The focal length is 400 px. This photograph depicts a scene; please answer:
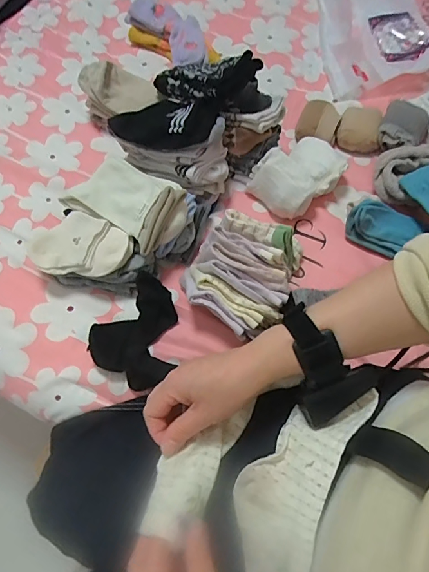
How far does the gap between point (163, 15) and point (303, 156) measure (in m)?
0.371

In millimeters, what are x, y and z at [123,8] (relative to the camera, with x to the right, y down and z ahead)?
(-170, -519, 755)

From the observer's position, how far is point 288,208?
1.838ft

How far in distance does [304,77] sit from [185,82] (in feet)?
0.863

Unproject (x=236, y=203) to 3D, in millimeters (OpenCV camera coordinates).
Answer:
(33, -126, 614)

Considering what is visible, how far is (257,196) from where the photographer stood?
23.26 inches

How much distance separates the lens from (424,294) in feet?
1.034

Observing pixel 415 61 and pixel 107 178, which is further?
pixel 415 61

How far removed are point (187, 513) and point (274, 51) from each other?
2.401ft

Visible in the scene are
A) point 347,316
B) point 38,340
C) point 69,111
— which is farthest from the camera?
point 69,111

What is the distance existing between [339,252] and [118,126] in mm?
344

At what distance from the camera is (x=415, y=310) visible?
32.0 centimetres

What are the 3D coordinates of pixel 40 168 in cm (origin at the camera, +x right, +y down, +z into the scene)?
(-26.3, -17.8, 61.2)

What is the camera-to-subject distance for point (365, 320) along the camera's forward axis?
1.068 feet

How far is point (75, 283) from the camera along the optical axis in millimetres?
541

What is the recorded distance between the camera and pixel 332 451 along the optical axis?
0.334m

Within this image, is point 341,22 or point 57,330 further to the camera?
point 341,22

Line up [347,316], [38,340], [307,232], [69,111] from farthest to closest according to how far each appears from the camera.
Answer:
[69,111] → [307,232] → [38,340] → [347,316]

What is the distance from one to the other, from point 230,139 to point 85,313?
1.018ft

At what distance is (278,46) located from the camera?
727 mm

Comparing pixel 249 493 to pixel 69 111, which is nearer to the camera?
pixel 249 493

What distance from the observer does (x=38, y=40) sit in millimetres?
717

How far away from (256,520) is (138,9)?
2.528 feet
